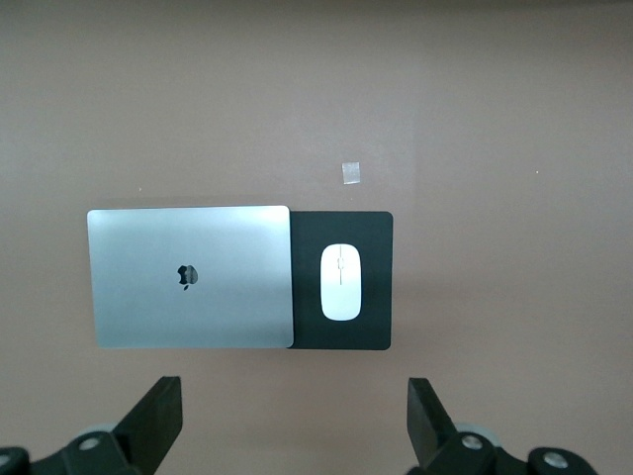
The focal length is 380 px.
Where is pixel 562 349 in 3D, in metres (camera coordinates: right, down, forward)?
(0.360, 0.160, 0.564)

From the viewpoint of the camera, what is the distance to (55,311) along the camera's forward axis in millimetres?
592

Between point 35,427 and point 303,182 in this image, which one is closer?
point 303,182

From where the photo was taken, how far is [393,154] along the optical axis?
54.9 centimetres

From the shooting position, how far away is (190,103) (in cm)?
55.4

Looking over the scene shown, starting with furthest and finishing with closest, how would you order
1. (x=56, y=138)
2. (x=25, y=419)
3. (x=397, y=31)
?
(x=25, y=419) → (x=56, y=138) → (x=397, y=31)

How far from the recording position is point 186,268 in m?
0.561

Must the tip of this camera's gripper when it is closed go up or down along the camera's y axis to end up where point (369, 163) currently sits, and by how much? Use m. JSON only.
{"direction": "up", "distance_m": 0.174}

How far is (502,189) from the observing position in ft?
1.793

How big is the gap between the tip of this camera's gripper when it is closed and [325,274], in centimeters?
40.2

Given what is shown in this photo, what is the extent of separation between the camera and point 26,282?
0.590 meters

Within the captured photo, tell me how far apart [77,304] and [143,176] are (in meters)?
0.226

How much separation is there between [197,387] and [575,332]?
0.576 metres

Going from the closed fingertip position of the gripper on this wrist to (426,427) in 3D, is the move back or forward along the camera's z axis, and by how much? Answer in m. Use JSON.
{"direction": "back", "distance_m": 0.044}

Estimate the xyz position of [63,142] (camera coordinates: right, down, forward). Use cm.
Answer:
(-38.2, -14.9, 56.7)

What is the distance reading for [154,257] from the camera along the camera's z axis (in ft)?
1.841

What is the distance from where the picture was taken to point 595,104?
0.530 metres

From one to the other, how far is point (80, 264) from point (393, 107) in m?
0.524

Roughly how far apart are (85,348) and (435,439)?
0.637m

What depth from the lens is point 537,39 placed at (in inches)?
20.69

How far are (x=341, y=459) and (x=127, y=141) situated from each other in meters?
0.584

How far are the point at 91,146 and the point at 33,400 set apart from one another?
414 millimetres

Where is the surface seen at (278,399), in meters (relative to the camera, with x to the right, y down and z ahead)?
(-0.064, 0.243, 0.589)

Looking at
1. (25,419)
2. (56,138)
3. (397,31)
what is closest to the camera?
(397,31)

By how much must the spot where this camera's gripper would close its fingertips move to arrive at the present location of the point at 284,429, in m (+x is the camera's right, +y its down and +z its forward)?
(-0.045, 0.230, 0.429)

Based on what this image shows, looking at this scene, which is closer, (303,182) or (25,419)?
(303,182)
